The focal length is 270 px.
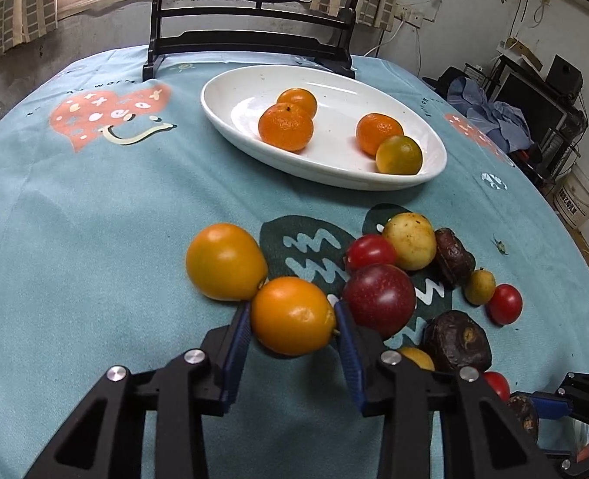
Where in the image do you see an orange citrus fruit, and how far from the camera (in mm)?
(293, 316), 106 mm

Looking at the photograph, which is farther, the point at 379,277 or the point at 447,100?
the point at 447,100

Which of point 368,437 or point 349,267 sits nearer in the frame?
point 368,437

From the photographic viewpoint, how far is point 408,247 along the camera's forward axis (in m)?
0.153

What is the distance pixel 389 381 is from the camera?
7.1 centimetres

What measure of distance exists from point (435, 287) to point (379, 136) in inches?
5.39

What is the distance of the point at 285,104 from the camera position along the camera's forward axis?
19.9cm

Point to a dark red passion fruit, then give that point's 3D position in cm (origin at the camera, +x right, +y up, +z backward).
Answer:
[380,299], at (3.9, -2.7, -11.4)

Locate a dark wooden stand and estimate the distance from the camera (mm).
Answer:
(248, 37), 364 mm

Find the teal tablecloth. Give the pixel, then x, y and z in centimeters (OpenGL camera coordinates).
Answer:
[74,246], at (-13.7, -0.4, -12.6)

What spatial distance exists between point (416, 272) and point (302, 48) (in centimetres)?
44.8

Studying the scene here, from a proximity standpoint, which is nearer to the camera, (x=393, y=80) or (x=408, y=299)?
(x=408, y=299)

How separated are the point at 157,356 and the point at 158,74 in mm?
401

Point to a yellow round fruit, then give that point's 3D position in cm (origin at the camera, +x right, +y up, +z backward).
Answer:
(410,241), at (7.1, -0.1, -15.2)

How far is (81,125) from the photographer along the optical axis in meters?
0.193

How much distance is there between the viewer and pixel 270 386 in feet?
0.362

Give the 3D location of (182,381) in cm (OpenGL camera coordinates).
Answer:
(-3.3, -4.2, -6.5)

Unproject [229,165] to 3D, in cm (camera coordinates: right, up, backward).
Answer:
(-5.1, 5.8, -19.9)

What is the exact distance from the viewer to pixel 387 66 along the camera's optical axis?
57.8 cm

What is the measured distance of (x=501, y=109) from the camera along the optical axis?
907 mm

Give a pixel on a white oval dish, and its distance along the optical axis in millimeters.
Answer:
(248, 80), 284 millimeters

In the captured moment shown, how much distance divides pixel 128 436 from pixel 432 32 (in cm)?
159.8

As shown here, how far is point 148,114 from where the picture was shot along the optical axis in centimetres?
22.5
